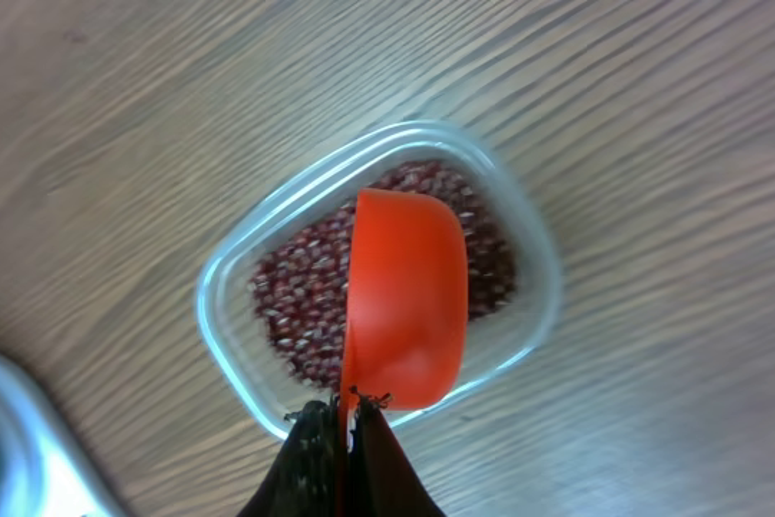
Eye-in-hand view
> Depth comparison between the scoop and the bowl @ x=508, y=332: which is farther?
the bowl
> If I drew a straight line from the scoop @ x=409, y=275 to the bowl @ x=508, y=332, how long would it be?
Roughly 0.167m.
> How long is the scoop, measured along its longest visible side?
I'd guess 0.054m.
